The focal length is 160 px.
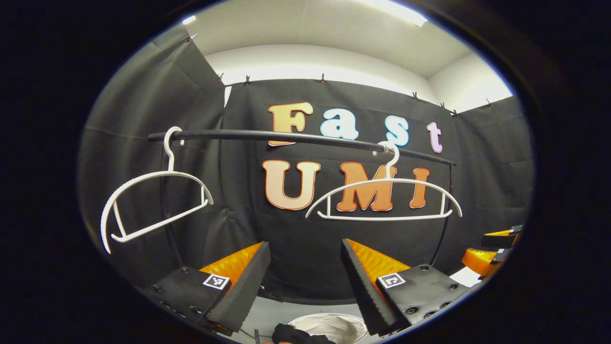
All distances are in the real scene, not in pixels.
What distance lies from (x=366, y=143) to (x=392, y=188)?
0.662 meters

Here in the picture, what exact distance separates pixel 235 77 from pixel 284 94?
0.585 metres

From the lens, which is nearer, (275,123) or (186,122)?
(186,122)

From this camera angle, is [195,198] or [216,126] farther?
[216,126]

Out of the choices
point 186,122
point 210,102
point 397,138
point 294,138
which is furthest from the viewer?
point 397,138

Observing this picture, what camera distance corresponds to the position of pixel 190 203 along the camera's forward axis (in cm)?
57.1

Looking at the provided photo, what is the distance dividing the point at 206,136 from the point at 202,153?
0.600 m

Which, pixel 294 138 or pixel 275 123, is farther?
pixel 275 123

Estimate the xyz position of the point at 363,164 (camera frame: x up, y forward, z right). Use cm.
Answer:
(6.6, 84.3, 33.9)

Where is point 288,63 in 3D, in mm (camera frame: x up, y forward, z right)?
(1058, 966, -138)

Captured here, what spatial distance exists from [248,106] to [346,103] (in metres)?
0.686

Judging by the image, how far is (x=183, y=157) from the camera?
0.532 metres

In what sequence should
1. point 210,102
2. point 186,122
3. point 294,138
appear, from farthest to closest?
point 210,102 → point 186,122 → point 294,138

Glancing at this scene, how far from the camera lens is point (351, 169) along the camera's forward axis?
83.9 cm

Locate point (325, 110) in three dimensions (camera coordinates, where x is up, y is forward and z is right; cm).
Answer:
(47.0, 91.3, 13.3)

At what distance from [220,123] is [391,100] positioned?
1261 mm

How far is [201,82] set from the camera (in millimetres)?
560

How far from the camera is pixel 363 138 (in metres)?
0.874

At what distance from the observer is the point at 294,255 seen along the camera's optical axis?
0.910m

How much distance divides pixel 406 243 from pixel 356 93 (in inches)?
50.55

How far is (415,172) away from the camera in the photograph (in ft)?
2.572

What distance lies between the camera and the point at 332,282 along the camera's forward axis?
0.923m

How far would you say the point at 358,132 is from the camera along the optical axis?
88.1 centimetres
